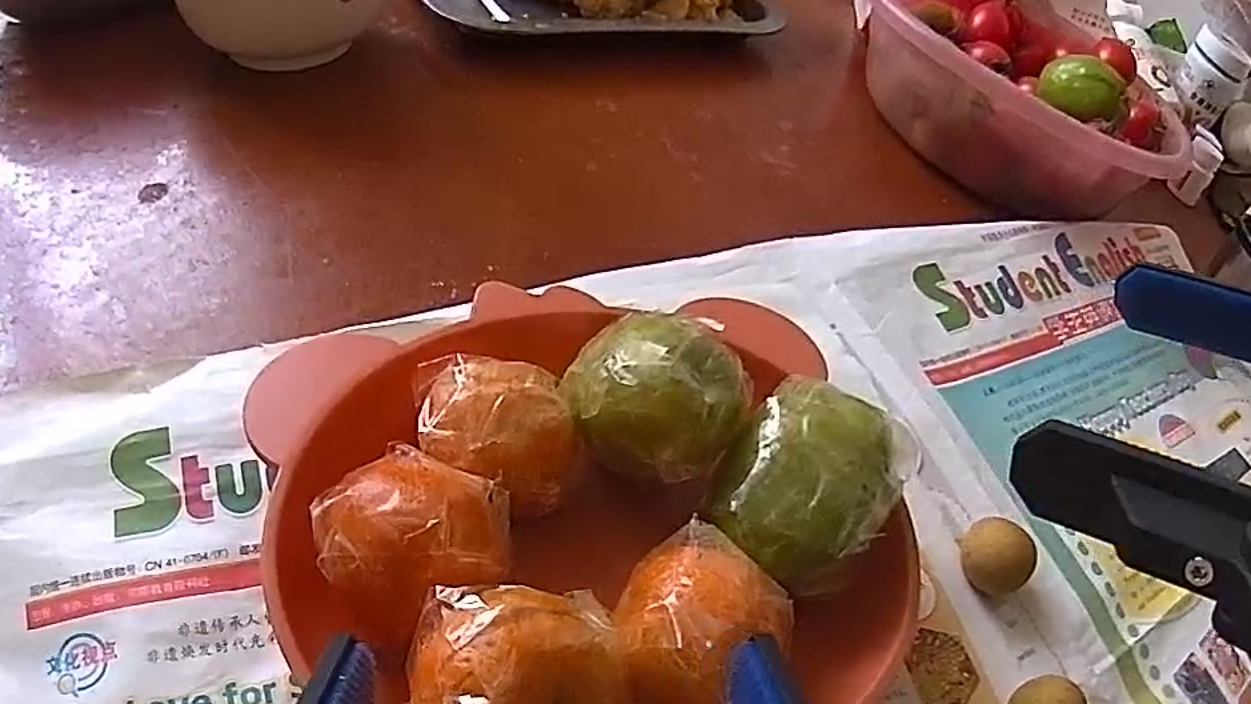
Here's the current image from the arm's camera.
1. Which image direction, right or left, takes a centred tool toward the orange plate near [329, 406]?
left
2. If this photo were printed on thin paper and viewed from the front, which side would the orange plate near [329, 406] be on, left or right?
left
